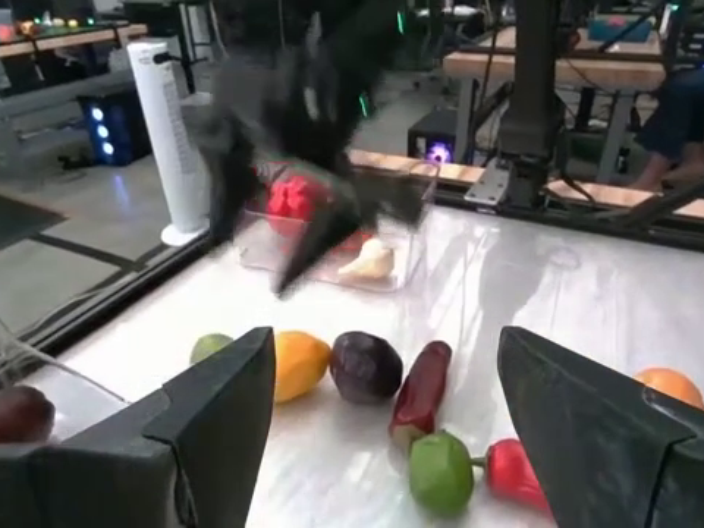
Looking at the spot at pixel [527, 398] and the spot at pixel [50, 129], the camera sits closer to the spot at pixel [527, 398].
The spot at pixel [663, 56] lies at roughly 5.7 ft from the camera.
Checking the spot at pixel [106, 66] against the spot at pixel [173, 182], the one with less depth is the spot at pixel [173, 182].
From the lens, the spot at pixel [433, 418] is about 1.2 ft away.
